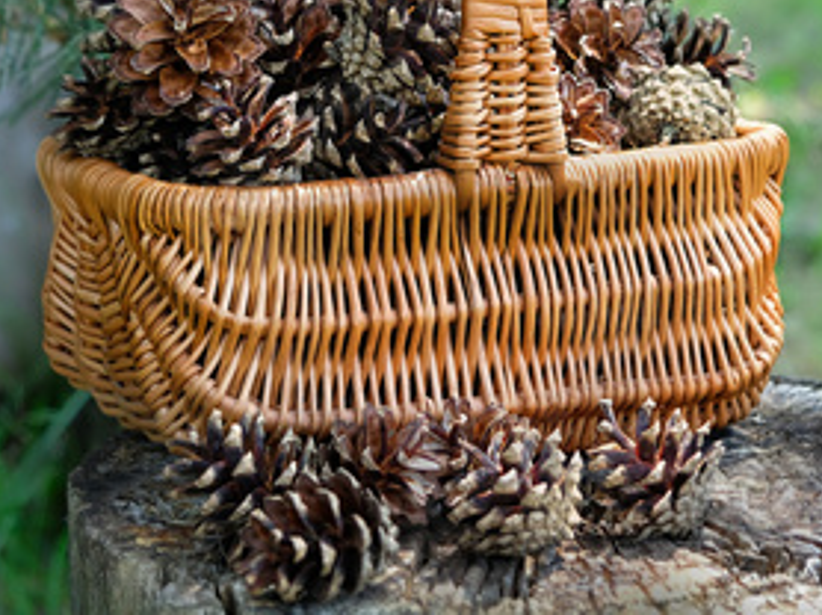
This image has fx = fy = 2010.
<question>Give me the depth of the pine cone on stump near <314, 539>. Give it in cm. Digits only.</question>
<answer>62.2</answer>
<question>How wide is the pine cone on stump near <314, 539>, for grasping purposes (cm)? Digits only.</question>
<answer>5.1</answer>
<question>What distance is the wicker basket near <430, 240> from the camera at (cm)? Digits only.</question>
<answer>67.4</answer>
